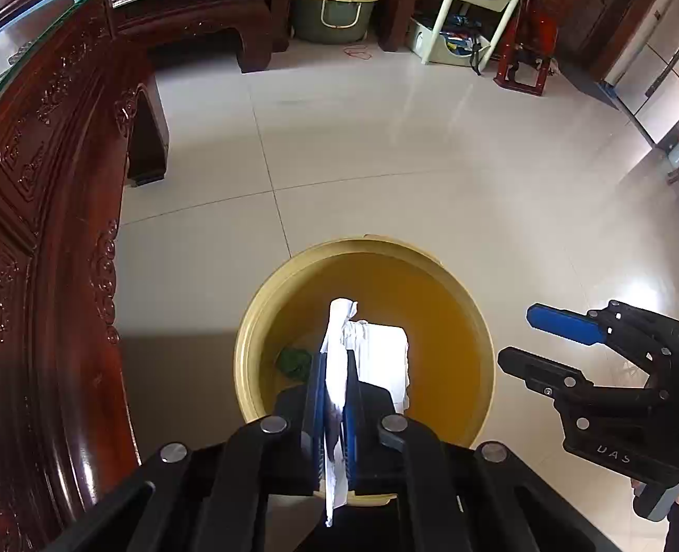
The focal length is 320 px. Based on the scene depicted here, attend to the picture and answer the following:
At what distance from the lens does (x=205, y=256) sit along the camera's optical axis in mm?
615

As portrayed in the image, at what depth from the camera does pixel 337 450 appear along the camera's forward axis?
0.091m

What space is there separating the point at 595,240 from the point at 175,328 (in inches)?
50.47

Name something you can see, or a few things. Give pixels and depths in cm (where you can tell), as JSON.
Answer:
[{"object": "tiled floor", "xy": [383, 143], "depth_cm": 83.4}, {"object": "carved dark wooden desk", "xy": [34, 226]}]

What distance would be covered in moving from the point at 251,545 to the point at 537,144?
1.394 m

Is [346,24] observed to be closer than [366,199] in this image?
No

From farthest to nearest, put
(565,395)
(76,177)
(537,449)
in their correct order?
(537,449) > (76,177) > (565,395)

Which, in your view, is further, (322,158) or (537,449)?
(322,158)

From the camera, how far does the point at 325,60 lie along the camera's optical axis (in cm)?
98.9

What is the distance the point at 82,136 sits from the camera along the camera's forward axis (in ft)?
0.864

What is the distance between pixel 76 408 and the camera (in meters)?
0.178

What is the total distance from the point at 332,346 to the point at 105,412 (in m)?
0.244

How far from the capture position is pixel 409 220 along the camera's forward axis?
736mm

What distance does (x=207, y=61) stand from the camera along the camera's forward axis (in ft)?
2.970

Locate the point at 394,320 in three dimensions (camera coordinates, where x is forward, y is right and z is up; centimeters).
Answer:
(49.5, 8.7, -6.9)

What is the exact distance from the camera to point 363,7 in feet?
2.914

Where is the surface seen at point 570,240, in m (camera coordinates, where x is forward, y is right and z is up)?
(0.832, 0.743, 0.117)

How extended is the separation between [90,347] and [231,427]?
34.0 cm
